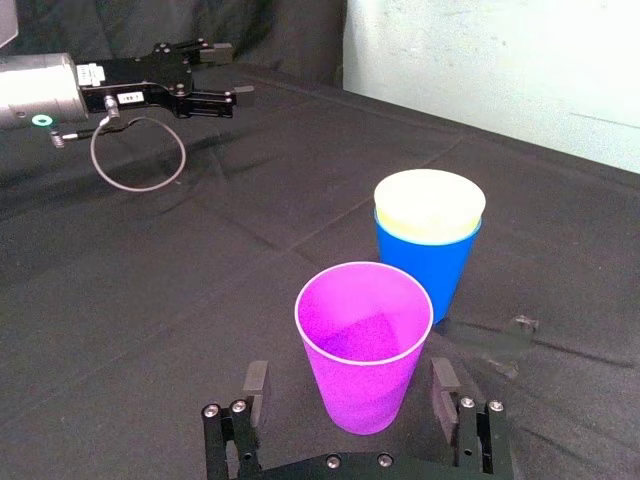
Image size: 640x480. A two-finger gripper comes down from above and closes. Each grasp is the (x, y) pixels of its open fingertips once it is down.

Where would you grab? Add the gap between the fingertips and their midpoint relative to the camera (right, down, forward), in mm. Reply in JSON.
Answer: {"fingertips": [[280, 343], [447, 349]], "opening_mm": 85, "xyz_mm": [19, 51, 200]}

